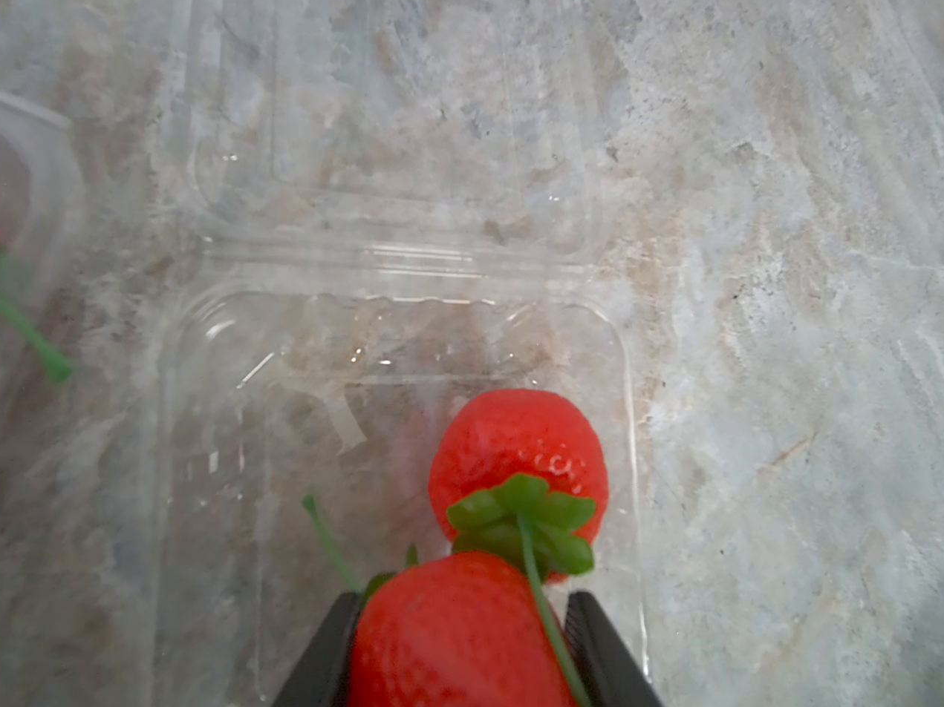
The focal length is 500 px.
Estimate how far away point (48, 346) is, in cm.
10.8
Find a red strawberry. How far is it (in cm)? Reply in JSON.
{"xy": [459, 694], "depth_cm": 6.9}
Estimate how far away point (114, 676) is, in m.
0.105
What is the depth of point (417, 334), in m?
0.136
